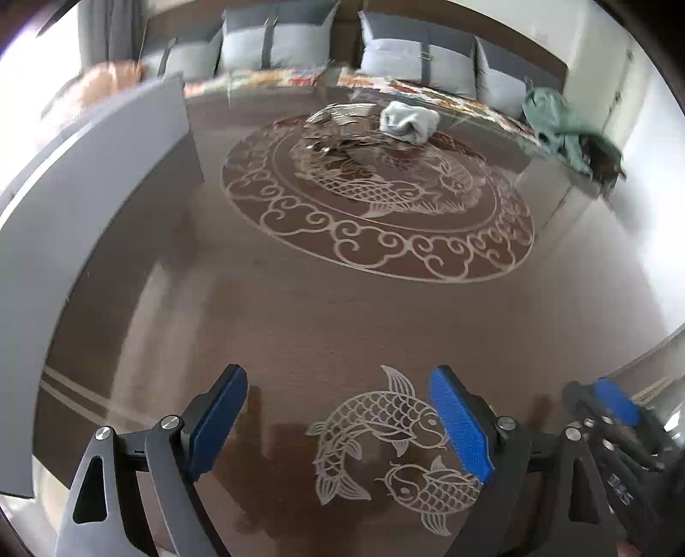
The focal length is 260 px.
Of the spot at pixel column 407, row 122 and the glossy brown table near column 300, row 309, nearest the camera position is the glossy brown table near column 300, row 309.
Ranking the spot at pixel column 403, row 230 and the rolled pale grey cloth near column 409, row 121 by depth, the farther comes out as the rolled pale grey cloth near column 409, row 121.
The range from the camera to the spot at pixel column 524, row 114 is 815 mm.
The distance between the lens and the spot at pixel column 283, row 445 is 114 mm.
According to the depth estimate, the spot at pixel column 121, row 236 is 177 mm from the camera.
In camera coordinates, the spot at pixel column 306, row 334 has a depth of 147 mm.
